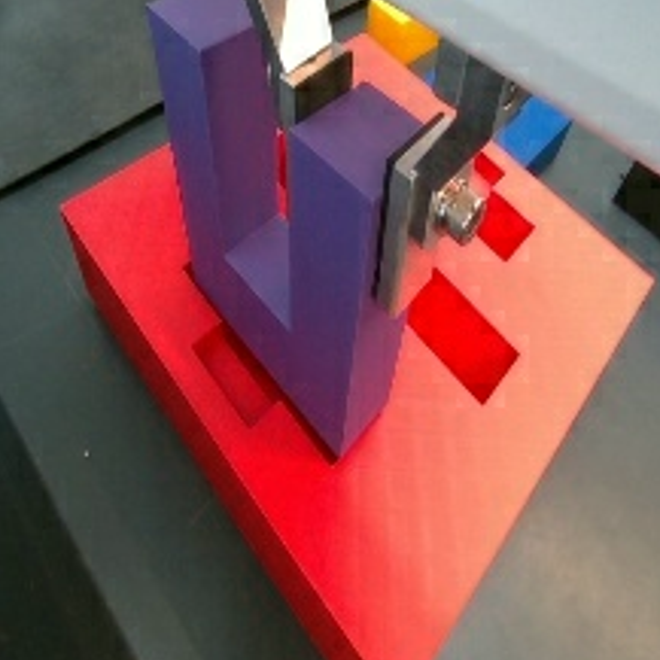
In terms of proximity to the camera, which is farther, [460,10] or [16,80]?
[16,80]

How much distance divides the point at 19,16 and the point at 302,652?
0.332m

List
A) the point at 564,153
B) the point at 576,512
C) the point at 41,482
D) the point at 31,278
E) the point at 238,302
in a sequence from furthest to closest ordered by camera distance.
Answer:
the point at 564,153, the point at 31,278, the point at 576,512, the point at 41,482, the point at 238,302

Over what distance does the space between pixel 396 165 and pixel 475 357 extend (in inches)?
6.52

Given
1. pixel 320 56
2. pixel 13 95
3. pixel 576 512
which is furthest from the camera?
pixel 13 95

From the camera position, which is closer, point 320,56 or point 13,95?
point 320,56

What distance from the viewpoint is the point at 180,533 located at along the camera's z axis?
22.5cm

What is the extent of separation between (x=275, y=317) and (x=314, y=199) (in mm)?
58

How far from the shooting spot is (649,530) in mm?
257

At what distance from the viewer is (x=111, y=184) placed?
25.0cm

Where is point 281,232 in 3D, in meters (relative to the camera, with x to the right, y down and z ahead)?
(-0.021, -0.031, 0.205)

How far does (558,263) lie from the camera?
0.266 metres

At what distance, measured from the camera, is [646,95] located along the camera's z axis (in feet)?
0.199

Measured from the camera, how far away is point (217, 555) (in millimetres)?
223

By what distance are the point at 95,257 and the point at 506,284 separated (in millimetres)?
208

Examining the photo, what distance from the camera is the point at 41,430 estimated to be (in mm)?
240

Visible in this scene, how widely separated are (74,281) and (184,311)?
0.109 metres

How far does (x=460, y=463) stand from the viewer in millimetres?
202

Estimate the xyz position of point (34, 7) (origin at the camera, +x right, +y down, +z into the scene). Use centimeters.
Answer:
(-19.1, -15.7, 30.6)

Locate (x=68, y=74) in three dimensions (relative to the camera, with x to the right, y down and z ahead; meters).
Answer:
(-0.178, -0.131, 0.322)

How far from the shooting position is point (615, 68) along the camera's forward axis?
0.203 feet

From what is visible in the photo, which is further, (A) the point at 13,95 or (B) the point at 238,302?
(A) the point at 13,95

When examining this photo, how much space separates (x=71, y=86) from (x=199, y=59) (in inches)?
9.14
